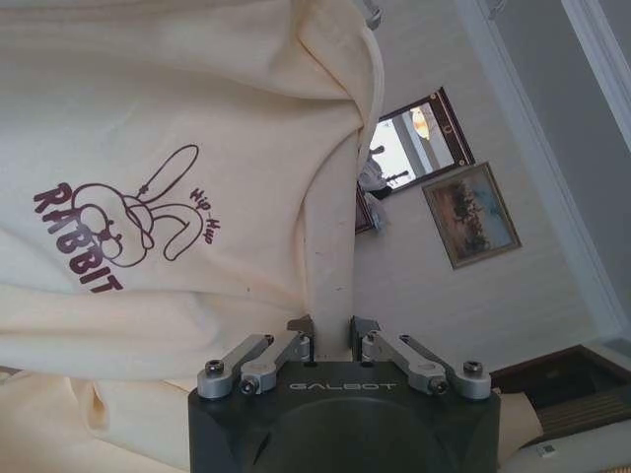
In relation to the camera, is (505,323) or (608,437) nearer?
(608,437)

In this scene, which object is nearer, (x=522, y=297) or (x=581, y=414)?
(x=581, y=414)

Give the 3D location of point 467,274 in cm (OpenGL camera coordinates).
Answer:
(142.3, -31.8, -348.4)

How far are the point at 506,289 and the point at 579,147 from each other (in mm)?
1294

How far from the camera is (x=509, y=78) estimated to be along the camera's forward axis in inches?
134.22

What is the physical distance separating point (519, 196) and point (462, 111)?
0.913m

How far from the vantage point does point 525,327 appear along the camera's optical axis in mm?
3391

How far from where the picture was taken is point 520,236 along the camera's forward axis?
339.7 centimetres

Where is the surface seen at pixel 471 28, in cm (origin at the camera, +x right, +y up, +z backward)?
(146.3, 192.3, -346.8)

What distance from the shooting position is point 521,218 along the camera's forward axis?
3.395 metres

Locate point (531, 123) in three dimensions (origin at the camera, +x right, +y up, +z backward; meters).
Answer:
(1.947, 1.021, -3.365)

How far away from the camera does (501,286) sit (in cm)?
342.9

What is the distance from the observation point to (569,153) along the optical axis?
119.97 inches

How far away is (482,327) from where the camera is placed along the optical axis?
3.461m

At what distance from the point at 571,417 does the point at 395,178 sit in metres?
2.212

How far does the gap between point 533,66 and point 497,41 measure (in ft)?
1.742

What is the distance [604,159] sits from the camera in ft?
8.698

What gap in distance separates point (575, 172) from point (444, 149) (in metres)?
1.047

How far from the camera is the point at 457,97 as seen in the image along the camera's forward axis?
3494mm

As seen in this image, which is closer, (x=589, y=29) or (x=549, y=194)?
(x=589, y=29)

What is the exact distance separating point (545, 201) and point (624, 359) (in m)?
1.356
